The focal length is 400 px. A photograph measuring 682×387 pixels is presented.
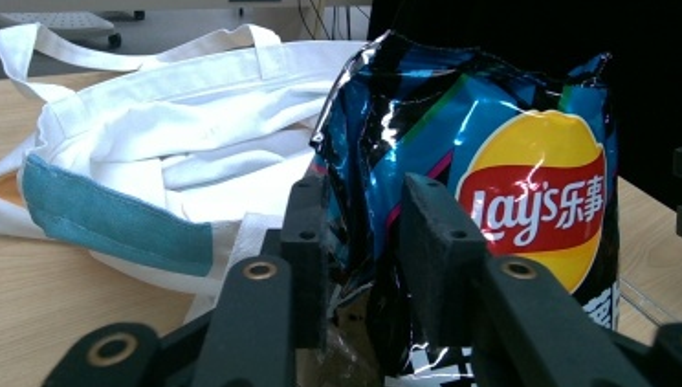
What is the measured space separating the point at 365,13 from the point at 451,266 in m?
1.959

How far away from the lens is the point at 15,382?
0.201 meters

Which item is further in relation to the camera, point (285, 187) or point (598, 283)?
point (285, 187)

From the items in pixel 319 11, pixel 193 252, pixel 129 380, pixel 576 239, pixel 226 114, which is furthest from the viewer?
pixel 319 11

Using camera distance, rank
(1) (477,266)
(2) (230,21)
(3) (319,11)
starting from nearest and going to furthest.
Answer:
(1) (477,266) → (3) (319,11) → (2) (230,21)

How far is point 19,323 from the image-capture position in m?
0.222

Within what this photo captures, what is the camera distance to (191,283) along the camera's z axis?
216mm

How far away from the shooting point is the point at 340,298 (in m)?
0.124

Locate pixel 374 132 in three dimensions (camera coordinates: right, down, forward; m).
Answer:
(0.010, -0.019, 0.123)

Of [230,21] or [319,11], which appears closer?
[319,11]

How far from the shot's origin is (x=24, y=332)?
21.9 cm

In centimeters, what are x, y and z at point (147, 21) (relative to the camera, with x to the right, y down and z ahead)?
(-94.8, -84.4, 188.0)

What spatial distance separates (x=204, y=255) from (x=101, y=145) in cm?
16.3

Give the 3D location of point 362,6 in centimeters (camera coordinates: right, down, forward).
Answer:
(9.5, -86.0, 181.4)

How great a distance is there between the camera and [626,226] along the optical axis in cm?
41.2

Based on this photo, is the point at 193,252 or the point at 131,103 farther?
the point at 131,103

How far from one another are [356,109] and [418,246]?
0.170 ft

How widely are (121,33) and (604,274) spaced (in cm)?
208.6

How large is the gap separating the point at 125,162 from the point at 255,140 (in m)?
0.108

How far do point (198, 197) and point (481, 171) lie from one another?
0.248 metres

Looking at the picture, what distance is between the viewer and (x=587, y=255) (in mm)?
126

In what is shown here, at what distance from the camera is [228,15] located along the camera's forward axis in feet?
6.954

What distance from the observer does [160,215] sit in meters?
0.163
